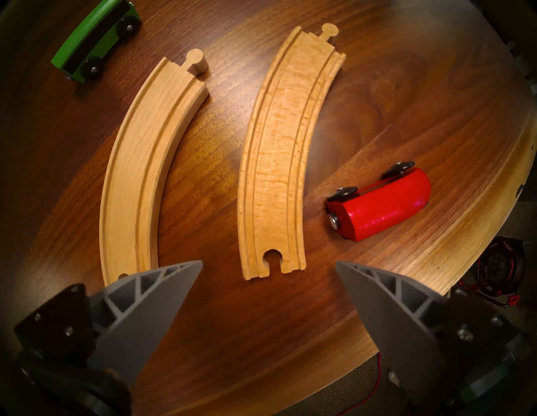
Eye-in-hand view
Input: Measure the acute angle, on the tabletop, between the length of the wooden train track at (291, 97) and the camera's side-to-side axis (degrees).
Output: 79
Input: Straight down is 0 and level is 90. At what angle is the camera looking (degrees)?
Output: 2
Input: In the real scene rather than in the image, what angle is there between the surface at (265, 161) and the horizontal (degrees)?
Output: 1
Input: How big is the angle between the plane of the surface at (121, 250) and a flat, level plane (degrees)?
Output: 2
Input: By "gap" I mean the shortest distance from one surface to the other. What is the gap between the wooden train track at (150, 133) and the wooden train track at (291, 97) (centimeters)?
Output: 3.3
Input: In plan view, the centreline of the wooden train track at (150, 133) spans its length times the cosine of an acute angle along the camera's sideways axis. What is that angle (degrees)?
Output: 72
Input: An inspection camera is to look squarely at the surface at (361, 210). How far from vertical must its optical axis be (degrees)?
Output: 16
